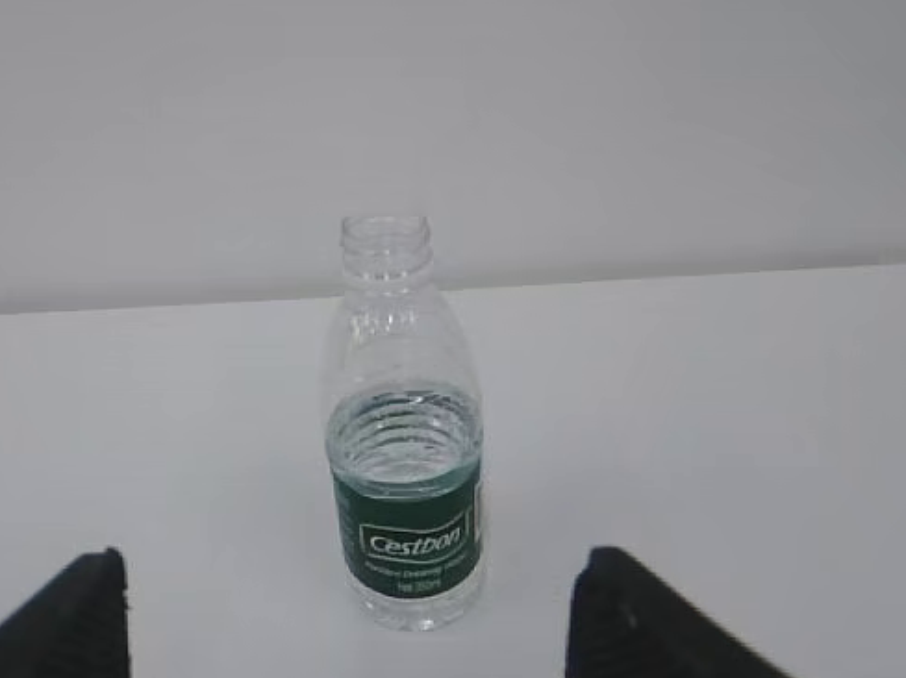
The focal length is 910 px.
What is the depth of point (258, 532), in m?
0.43
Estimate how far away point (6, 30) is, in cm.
50.6
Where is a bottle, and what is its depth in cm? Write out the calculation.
Position in the image: (404, 452)
Endpoints: (323, 424), (482, 424)
Size in pixels = 482 − 323 = 159 px
True size ≈ 5.9 cm
Depth = focal length × true size ÷ size in pixels = 910 × 5.9 ÷ 159 = 33.8 cm
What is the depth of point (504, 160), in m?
0.55
